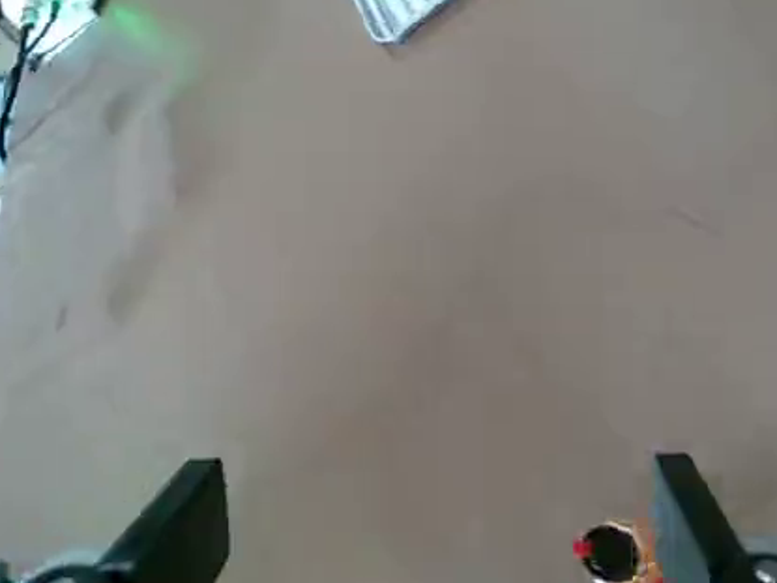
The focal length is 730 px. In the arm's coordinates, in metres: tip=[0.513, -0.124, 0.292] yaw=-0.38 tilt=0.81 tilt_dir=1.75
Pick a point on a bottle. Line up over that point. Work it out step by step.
Bottle: pixel (613, 555)
Where the gripper would land: (745, 563)
Error right in the image: about -0.037 m
Error up in the image: about -0.002 m
Image right, in the arm's axes = (cos(yaw), sin(yaw)) = (cos(-0.38), sin(-0.38)) = (0.929, -0.371)
Image up, in the arm's axes = (-sin(yaw), cos(yaw)) = (0.371, 0.929)
Move = error right * image right + error up * image up = -0.037 * (0.929, -0.371) + (-0.002) * (0.371, 0.929) = (-0.035, 0.012) m
Goal = tip + move = (0.513, -0.124) + (-0.035, 0.012) = (0.478, -0.112) m
Distance to move = sqrt((-0.035)^2 + 0.012^2) = 0.037 m
Lined up before the move (within 0.02 m)? 0.037 >= 0.02, so no
